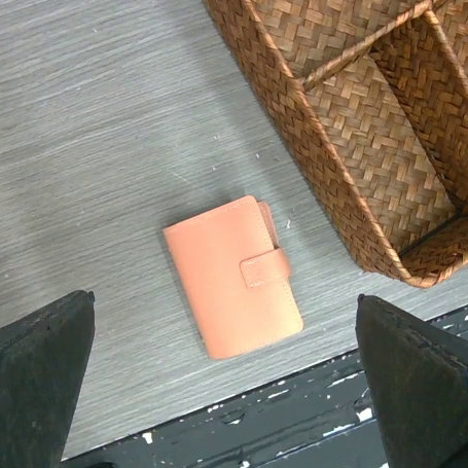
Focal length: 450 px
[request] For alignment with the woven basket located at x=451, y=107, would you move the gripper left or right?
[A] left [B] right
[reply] B
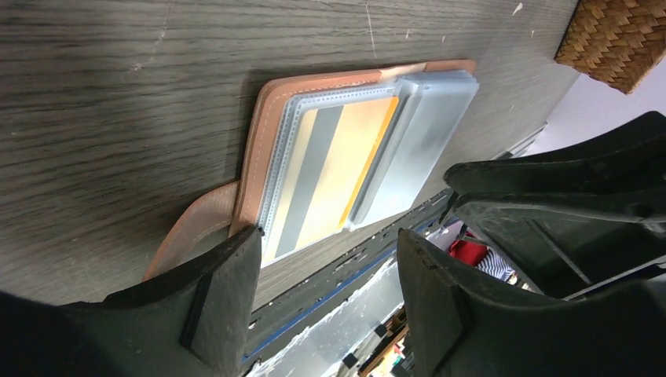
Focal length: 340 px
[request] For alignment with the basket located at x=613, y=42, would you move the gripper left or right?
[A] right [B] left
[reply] A
